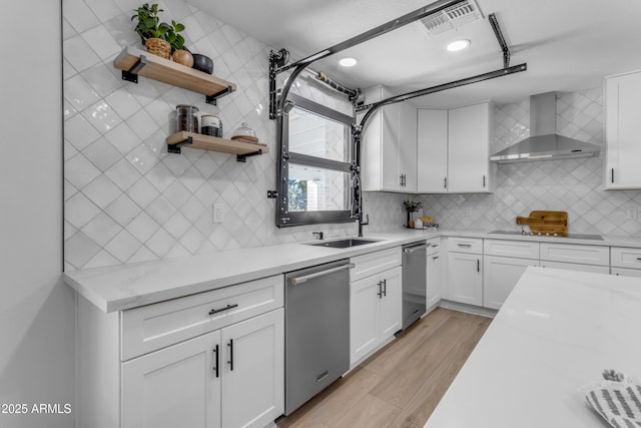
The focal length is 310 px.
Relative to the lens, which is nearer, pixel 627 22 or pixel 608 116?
pixel 627 22

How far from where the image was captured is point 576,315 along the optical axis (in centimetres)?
96

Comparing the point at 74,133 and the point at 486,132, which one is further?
the point at 486,132

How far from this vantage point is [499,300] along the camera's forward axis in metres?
3.25

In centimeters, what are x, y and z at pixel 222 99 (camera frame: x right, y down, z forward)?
(-64, -75, 207)

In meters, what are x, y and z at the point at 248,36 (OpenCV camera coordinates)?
(-0.51, -1.26, 2.24)

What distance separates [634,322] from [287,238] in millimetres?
2010

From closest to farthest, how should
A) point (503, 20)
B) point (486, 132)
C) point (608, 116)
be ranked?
point (503, 20) → point (608, 116) → point (486, 132)

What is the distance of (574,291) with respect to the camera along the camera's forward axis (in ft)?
3.97

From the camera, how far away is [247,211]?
87.7 inches

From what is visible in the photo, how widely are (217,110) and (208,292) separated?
125 cm

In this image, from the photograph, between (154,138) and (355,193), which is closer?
(154,138)

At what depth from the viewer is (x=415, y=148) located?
12.6ft

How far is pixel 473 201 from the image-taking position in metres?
3.99

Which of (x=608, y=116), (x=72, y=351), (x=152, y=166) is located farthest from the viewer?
(x=608, y=116)

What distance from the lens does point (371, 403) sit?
1.92 meters

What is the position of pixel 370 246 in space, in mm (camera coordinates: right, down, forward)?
(373, 241, 2369)

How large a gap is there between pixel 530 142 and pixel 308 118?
7.82 feet

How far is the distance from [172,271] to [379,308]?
63.7 inches

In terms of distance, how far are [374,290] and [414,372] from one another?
63 centimetres

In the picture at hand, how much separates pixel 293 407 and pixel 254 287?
76 cm

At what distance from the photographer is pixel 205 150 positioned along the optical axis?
1978 millimetres

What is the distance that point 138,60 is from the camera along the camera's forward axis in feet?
5.02
